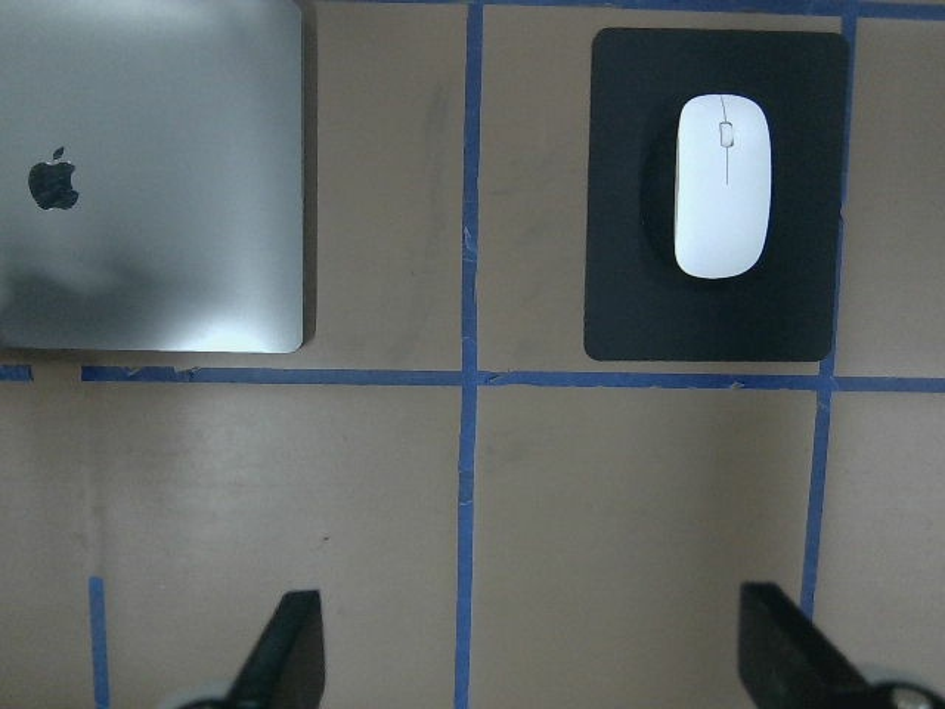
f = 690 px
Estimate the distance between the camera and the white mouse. The estimated depth of the white mouse from the camera is 412mm.
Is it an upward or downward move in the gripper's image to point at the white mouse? As shown by the wrist cam, the gripper reaches the white mouse in aim by moving up.
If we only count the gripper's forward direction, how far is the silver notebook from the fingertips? The forward distance from the fingertips along the tool axis to the silver notebook is 278mm.
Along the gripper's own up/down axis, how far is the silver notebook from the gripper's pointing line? In the gripper frame, the vertical correction needed to align with the silver notebook is 176mm up.
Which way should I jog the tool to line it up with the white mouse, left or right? Relative to the gripper, the white mouse is on the right.
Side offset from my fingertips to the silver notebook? For the fingers to line up with the silver notebook, the hand should shift 209mm to the left.
